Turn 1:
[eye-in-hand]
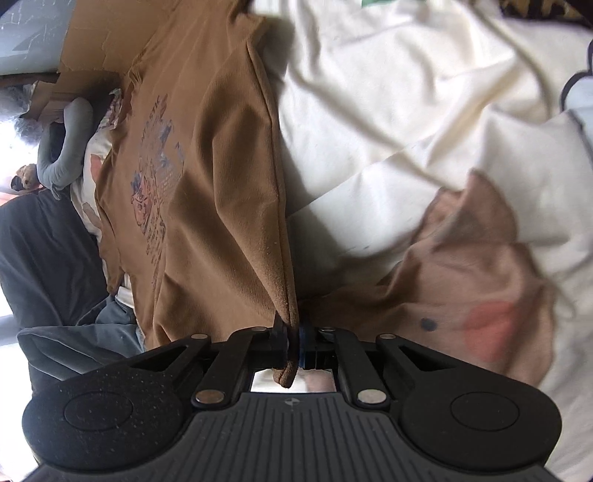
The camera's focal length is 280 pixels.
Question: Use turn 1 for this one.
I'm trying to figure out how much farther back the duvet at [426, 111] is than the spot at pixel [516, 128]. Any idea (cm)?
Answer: About 4.4 cm.

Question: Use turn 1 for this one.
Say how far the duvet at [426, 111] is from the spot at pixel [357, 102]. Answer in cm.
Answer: About 4.7 cm.

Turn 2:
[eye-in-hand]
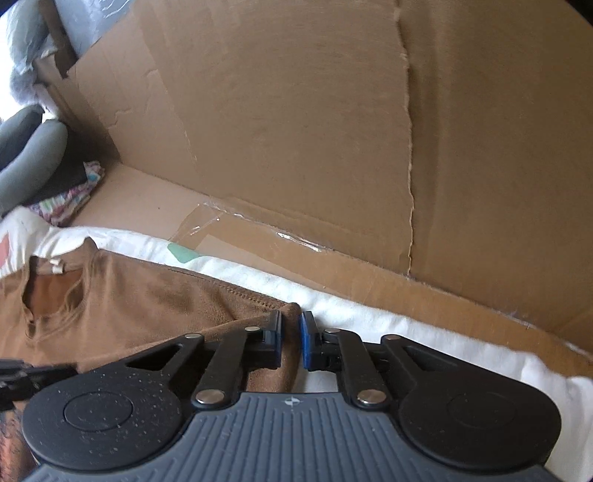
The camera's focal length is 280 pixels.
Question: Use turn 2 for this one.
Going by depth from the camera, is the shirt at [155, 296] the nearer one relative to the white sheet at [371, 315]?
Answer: No.

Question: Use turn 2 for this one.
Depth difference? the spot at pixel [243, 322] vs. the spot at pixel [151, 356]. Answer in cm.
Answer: About 6.3 cm.

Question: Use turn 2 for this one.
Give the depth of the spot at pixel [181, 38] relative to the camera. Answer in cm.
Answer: About 12.9 cm.

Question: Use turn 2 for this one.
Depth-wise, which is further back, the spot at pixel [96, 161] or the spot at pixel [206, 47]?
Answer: The spot at pixel [96, 161].

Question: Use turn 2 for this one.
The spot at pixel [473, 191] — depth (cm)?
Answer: About 9.1 cm.

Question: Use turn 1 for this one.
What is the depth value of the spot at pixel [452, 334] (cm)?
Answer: About 12.5 cm.

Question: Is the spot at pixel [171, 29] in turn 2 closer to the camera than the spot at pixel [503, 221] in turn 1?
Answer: No.

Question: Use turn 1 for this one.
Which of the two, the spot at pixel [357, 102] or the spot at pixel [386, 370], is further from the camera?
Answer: The spot at pixel [357, 102].

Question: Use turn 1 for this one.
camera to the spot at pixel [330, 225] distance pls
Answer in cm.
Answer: About 17.5 cm.

